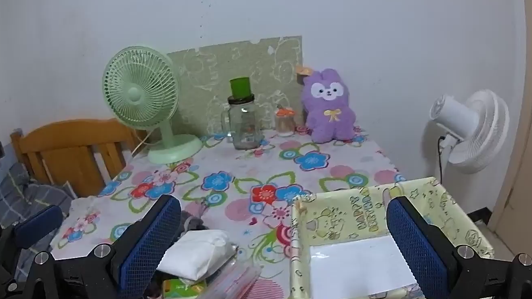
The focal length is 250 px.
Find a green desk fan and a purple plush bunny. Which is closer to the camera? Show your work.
Green desk fan: at (140, 78), depth ≈ 50.5 cm
Purple plush bunny: at (331, 118), depth ≈ 64.5 cm
Depths: 50.5 < 64.5
Closer: green desk fan
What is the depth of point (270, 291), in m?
0.26
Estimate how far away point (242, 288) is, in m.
0.25
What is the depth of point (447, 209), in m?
0.24
